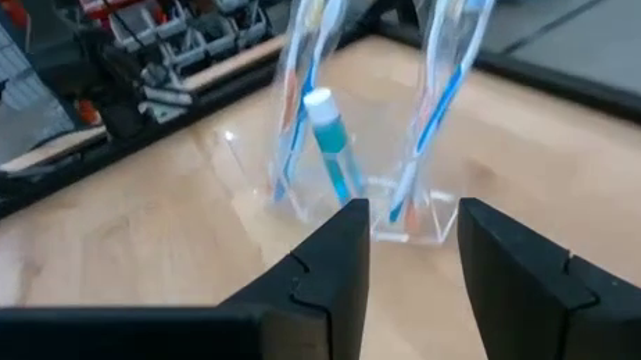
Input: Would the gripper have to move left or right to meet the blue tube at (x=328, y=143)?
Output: With the gripper as reference, the blue tube at (x=328, y=143) sits to the left.
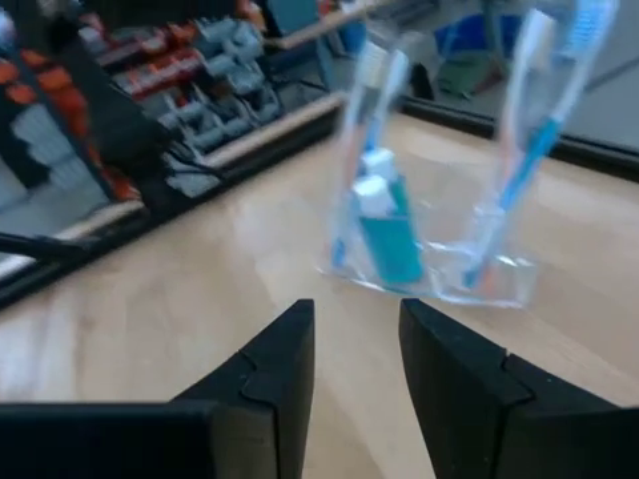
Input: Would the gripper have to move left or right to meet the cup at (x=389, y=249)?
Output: With the gripper as reference, the cup at (x=389, y=249) sits to the right.
